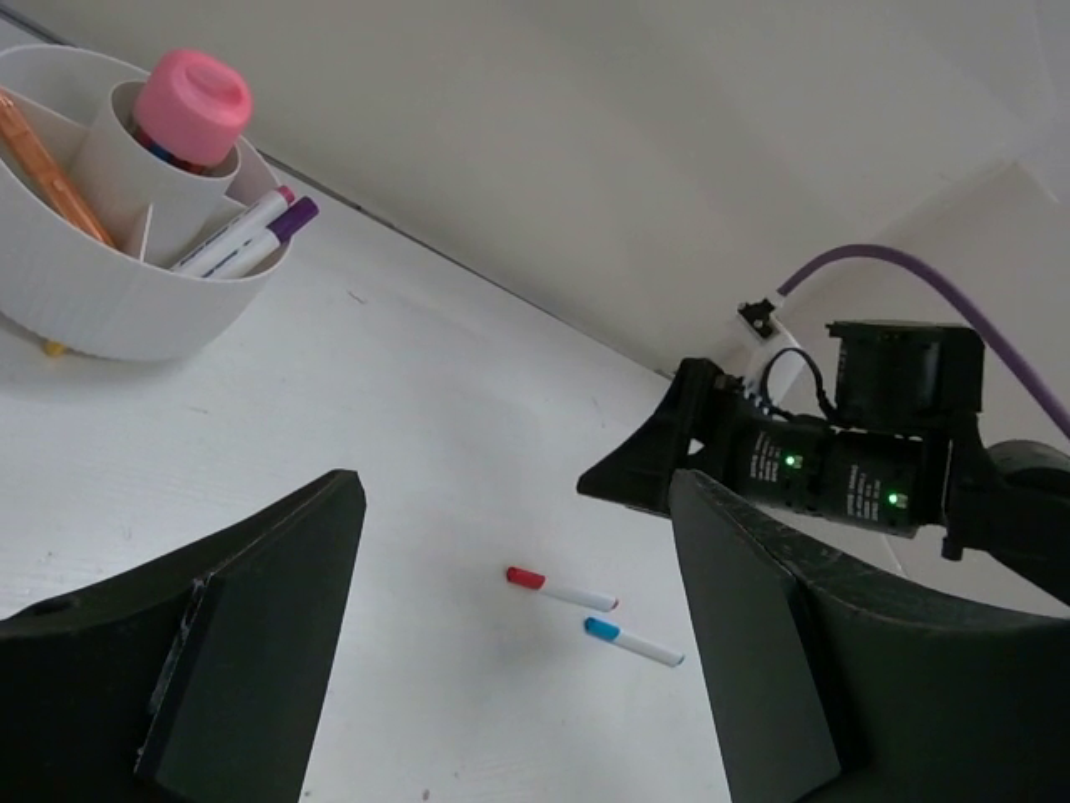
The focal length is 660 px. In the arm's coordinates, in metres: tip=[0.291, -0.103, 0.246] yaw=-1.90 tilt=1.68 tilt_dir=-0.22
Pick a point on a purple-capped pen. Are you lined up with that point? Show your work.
Purple-capped pen: at (291, 221)
Going straight down, the gripper lands at: (122, 768)
Error right in the picture ≈ -0.059 m (measured in the arm's xy plane; from this camera angle, the point appears right of the landing spot)
Error up in the picture ≈ 0.248 m
Picture right, in the arm's axes = (cos(yaw), sin(yaw)) = (cos(-1.90), sin(-1.90)) = (-0.323, -0.946)
Picture up, in the arm's axes = (-sin(yaw), cos(yaw)) = (0.946, -0.323)
Move = error right · picture right + error up · picture up = -0.059 · (-0.323, -0.946) + 0.248 · (0.946, -0.323) = (0.254, -0.024) m
New position = tip + move = (0.291, -0.103) + (0.254, -0.024) = (0.545, -0.127) m
Length of the move = √(0.254² + (-0.024)²) = 0.255 m
Lined up (within 0.02 m)? 0.255 ≥ 0.02, so no
